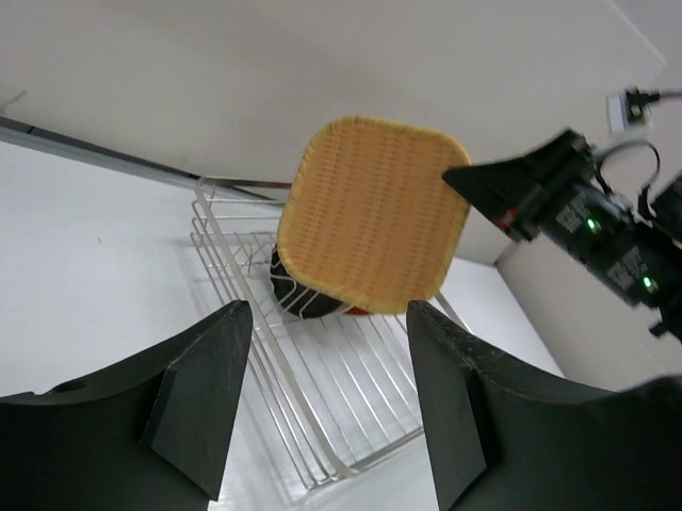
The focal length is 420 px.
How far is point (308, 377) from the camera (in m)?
0.539
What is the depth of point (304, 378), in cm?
53.4
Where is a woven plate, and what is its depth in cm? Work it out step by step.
Position in the image: (373, 220)
Opposite edges: (345, 302), (404, 125)
Size in pixels = √((404 - 345)² + (302 - 125)²) = 187 px
True size ≈ 19.7 cm
Depth = focal length · true size / size in pixels = 420 · 19.7 / 187 = 44.2 cm
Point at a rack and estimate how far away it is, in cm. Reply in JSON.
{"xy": [335, 378], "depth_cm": 55.7}
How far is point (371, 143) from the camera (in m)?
0.452
